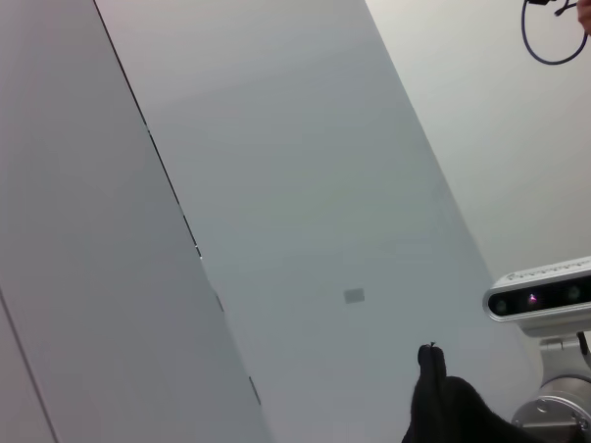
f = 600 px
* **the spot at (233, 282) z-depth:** 1.002 meters
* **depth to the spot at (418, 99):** 1.796 meters
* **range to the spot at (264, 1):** 1.029 meters
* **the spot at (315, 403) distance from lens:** 0.985 meters
